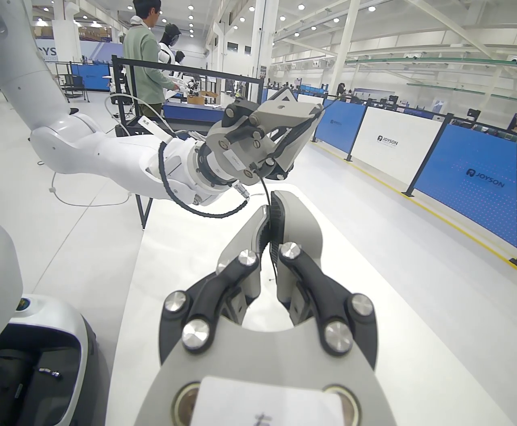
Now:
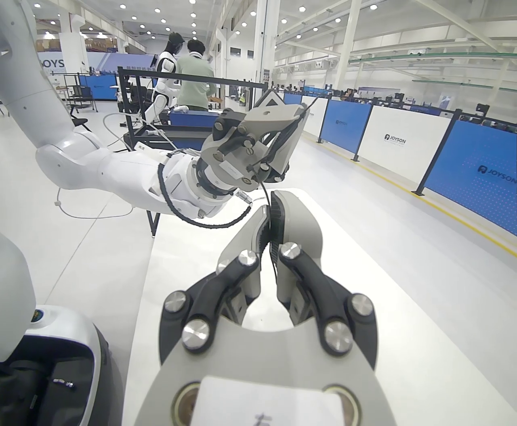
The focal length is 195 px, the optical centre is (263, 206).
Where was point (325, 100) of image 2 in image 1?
[321, 99]
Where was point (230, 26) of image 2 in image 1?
[227, 20]
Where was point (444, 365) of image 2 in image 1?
[427, 354]
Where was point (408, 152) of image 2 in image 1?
[400, 153]
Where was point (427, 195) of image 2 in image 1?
[417, 197]
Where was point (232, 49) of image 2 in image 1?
[229, 44]
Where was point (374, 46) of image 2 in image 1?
[371, 47]
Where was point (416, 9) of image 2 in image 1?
[413, 12]
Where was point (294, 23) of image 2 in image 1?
[292, 20]
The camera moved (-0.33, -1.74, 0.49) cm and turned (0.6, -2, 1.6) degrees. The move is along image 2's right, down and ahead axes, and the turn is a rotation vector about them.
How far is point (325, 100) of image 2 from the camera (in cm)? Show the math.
Match in image 1: (321, 99)
Lens distortion: small
Without the rotation = (321, 99) rotated by (-0.6, 2, -1.6) degrees = (325, 99)
Shift in y = 99 − 100 = -1 px, too small to triangulate
Depth ≈ 482.7 cm
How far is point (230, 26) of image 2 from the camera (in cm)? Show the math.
Match in image 1: (227, 20)
Lens distortion: too large to triangulate
Depth ≈ 558.1 cm
